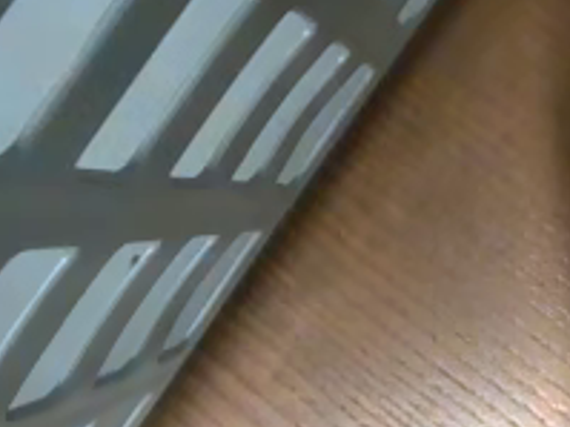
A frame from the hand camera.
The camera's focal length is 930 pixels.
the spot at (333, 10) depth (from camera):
15.9cm
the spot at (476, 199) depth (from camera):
21.1cm
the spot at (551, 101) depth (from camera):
20.7cm
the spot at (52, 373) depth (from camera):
16.0cm
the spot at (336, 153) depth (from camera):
22.5cm
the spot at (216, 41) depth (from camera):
13.5cm
